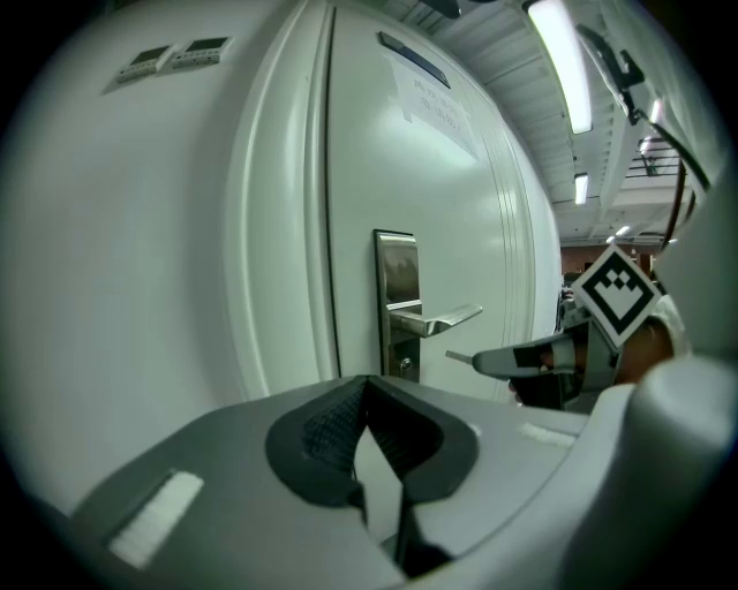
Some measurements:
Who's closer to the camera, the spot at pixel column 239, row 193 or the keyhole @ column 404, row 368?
The closer one is the spot at pixel column 239, row 193.
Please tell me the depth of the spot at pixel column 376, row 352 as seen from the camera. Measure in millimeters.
Depth: 228 millimeters.
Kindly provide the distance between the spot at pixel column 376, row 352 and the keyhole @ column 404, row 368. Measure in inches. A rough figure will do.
About 2 inches apart.
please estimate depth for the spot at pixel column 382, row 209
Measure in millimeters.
I'd estimate 220 millimeters.
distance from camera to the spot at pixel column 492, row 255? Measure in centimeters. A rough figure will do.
Close to 40 centimeters.
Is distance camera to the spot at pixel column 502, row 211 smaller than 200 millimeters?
no
